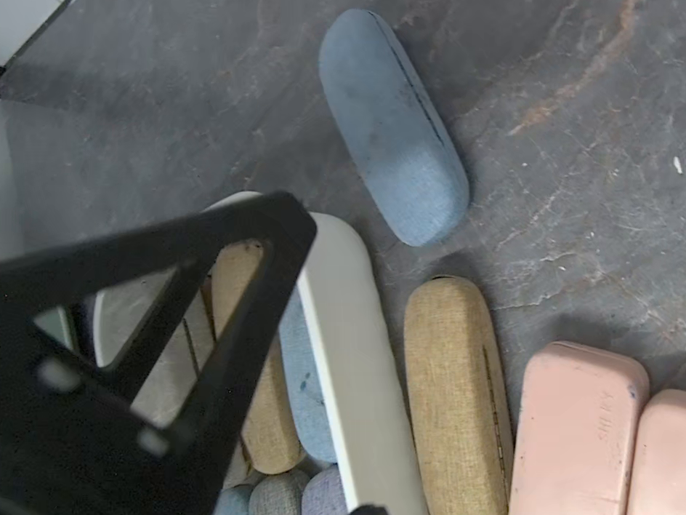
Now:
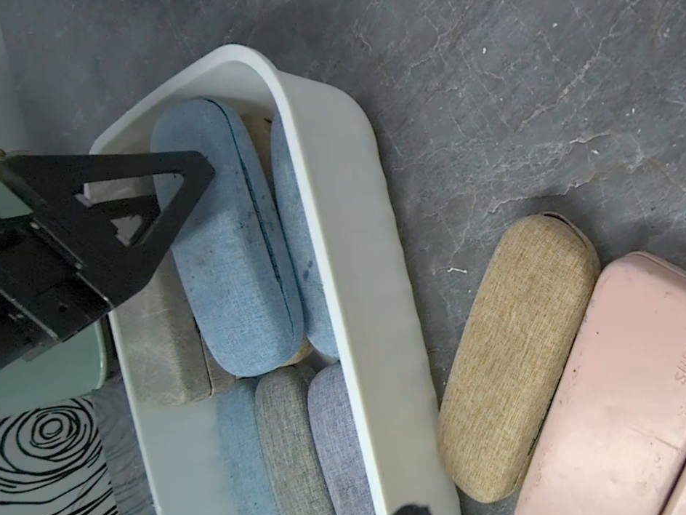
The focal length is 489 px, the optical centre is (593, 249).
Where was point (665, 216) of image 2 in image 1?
[623, 322]
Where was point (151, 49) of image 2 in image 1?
[160, 178]
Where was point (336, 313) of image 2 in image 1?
[334, 420]
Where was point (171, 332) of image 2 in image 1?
hidden
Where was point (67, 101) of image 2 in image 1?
[71, 223]
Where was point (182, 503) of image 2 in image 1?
out of view
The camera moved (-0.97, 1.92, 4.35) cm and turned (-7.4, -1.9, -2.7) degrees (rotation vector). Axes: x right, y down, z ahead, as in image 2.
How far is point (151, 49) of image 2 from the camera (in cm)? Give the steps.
In image 1: (160, 178)
Lens distortion: small, but non-square pixels can throw off triangulation
Depth by eye ≈ 42.8 cm
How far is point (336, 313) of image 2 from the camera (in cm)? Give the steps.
In image 1: (334, 420)
Lens distortion: small, but non-square pixels can throw off triangulation
Depth by eye ≈ 24.9 cm
